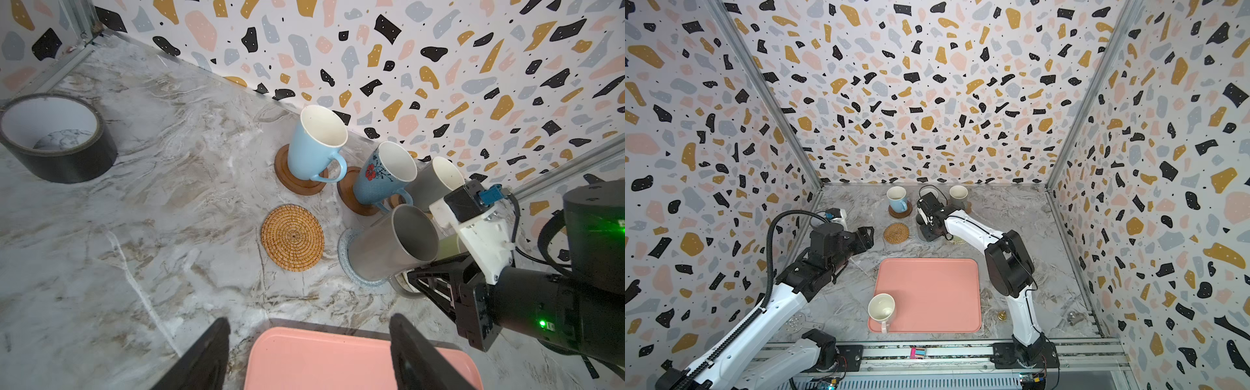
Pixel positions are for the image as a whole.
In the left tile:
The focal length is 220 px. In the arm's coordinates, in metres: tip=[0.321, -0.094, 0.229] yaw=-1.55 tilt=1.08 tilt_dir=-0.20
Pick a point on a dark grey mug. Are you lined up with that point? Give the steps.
Dark grey mug: pixel (392, 243)
Where the gripper would land if it went straight down: (236, 349)
Gap right in the picture ≈ 0.162 m
Gap up in the picture ≈ 0.105 m
Picture right, in the arm's axes = (cos(yaw), sin(yaw)) = (cos(-1.55), sin(-1.55)) = (0.021, -1.000)
Picture up, in the arm's axes = (-sin(yaw), cos(yaw)) = (1.000, 0.021)
Move = gap right × picture right + gap up × picture up = 0.162 × (0.021, -1.000) + 0.105 × (1.000, 0.021) = (0.108, -0.160) m
New position = tip + move = (0.321, -0.094) + (0.108, -0.160) = (0.429, -0.254) m
Distance to move = √(0.108² + (-0.160)²) = 0.193 m
Lined up (within 0.02 m)? 0.193 ≥ 0.02, so no
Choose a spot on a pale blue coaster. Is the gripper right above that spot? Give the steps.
Pale blue coaster: pixel (343, 248)
Where the gripper would land if it went straight down: (236, 349)
Gap right in the picture ≈ 0.153 m
Gap up in the picture ≈ 0.137 m
Picture right, in the arm's axes = (cos(yaw), sin(yaw)) = (cos(-1.55), sin(-1.55)) = (0.021, -1.000)
Picture up, in the arm's axes = (-sin(yaw), cos(yaw)) = (1.000, 0.021)
Move = gap right × picture right + gap up × picture up = 0.153 × (0.021, -1.000) + 0.137 × (1.000, 0.021) = (0.140, -0.150) m
New position = tip + move = (0.321, -0.094) + (0.140, -0.150) = (0.461, -0.244) m
Distance to move = √(0.140² + (-0.150)²) = 0.205 m
Lined up (within 0.02 m)? 0.205 ≥ 0.02, so no
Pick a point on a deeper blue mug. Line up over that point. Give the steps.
Deeper blue mug: pixel (382, 175)
Where the gripper would land if it went straight down: (236, 349)
Gap right in the picture ≈ 0.183 m
Gap up in the picture ≈ 0.225 m
Picture right, in the arm's axes = (cos(yaw), sin(yaw)) = (cos(-1.55), sin(-1.55)) = (0.021, -1.000)
Picture up, in the arm's axes = (-sin(yaw), cos(yaw)) = (1.000, 0.021)
Move = gap right × picture right + gap up × picture up = 0.183 × (0.021, -1.000) + 0.225 × (1.000, 0.021) = (0.229, -0.178) m
New position = tip + move = (0.321, -0.094) + (0.229, -0.178) = (0.550, -0.272) m
Distance to move = √(0.229² + (-0.178)²) = 0.290 m
Lined up to begin with (within 0.02 m)? 0.290 ≥ 0.02, so no
